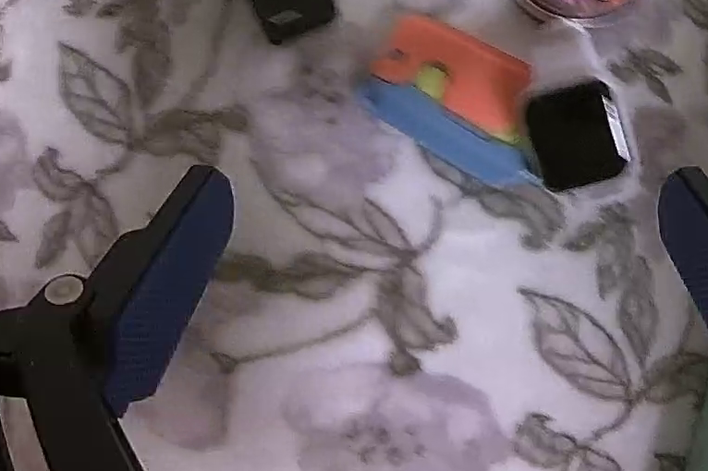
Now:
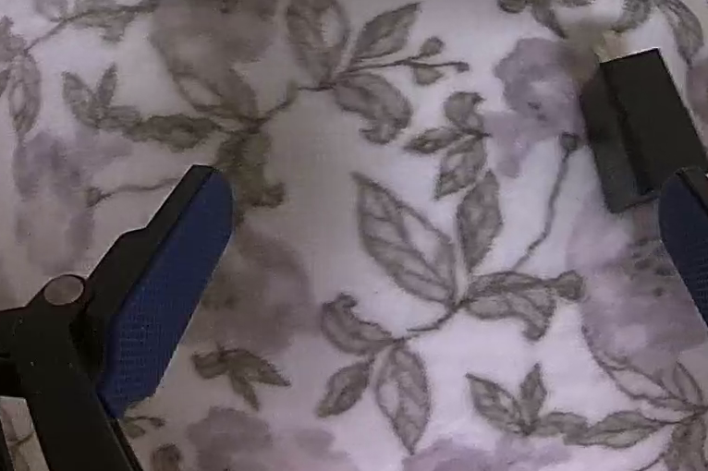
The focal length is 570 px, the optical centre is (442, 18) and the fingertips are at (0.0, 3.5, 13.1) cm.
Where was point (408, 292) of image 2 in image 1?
[96, 137]
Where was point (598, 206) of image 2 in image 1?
[259, 41]
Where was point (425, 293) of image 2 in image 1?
[109, 136]
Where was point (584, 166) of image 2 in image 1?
[243, 7]
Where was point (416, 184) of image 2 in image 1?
[103, 42]
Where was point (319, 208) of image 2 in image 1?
[36, 76]
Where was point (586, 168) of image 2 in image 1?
[245, 8]
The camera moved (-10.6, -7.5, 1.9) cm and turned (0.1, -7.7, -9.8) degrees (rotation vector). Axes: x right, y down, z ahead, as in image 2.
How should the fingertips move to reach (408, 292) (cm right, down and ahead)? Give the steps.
In image 1: (96, 137)
Lens distortion: too large to triangulate
Estimated depth ≈ 19.4 cm
Right of the camera ≈ -1.3 cm
Down from the camera ≈ 10.2 cm
From the fingertips = (right, down, depth) − fingertips = (-1.3, 10.2, 19.4) − (0.0, 3.5, 13.1) = (-1.3, 6.7, 6.3) cm
Is that point where the fingertips would close? no
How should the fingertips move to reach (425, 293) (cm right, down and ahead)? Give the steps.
In image 1: (109, 136)
Lens distortion: too large to triangulate
Estimated depth ≈ 19.4 cm
Right of the camera ≈ -0.6 cm
Down from the camera ≈ 10.2 cm
From the fingertips = (right, down, depth) − fingertips = (-0.6, 10.2, 19.4) − (0.0, 3.5, 13.1) = (-0.6, 6.7, 6.3) cm
Is that point where the fingertips would close? no
